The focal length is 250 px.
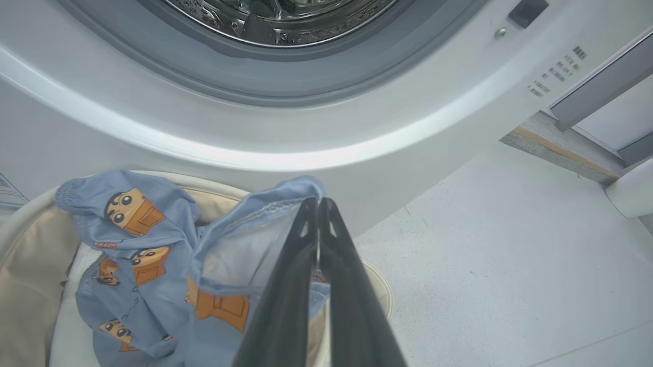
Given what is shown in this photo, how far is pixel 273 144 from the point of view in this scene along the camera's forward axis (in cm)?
28.5

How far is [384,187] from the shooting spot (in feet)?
1.133

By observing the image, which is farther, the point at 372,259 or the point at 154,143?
the point at 372,259

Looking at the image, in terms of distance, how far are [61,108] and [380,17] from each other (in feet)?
0.960

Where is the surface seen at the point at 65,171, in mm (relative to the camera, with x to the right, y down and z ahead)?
(-284, -8, 267)

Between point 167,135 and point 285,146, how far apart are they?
0.122m

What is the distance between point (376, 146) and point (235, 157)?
0.159 metres

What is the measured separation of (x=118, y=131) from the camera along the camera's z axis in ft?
0.779

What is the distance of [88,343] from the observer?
0.271m

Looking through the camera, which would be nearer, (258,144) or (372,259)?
(258,144)

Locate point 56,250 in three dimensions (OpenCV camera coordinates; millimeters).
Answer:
(-296, 81, 267)

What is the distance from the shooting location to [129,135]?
0.243 metres

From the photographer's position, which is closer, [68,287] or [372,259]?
[68,287]

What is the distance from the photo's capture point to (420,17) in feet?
0.603

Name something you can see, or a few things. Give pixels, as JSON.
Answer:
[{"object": "washing machine", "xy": [306, 128]}]

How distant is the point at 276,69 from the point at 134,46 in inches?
4.68

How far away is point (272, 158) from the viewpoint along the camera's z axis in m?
0.292

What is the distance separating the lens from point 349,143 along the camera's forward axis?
11.38 inches
